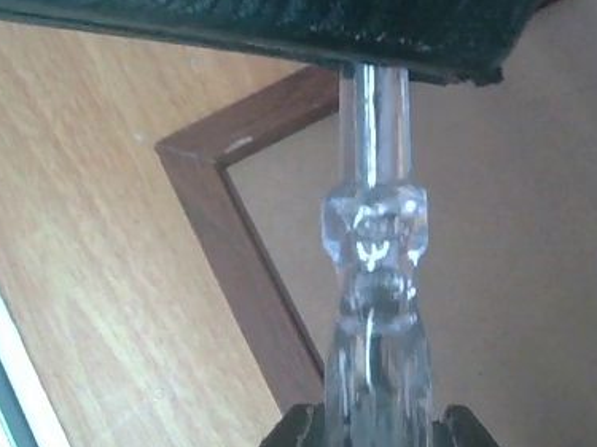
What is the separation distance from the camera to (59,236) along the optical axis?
0.746ft

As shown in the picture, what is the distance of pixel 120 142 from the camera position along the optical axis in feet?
0.76

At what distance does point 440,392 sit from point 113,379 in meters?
0.11

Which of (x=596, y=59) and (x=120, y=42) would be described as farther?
(x=120, y=42)

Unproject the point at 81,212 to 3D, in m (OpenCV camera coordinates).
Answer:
(-0.074, -0.004, 0.228)

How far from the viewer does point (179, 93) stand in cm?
23.3

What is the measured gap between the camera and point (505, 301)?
196 mm

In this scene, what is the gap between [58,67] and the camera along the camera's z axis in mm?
242

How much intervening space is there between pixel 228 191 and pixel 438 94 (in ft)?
0.26

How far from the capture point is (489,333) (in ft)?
0.64

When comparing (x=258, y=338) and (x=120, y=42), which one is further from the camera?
(x=120, y=42)

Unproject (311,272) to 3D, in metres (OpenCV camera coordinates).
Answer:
(0.005, 0.016, 0.205)

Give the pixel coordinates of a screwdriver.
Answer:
(378, 320)

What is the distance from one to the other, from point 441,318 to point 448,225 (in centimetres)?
3.1

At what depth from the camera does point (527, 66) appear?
212 millimetres

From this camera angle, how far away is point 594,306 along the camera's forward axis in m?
0.19

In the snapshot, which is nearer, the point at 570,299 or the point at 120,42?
the point at 570,299
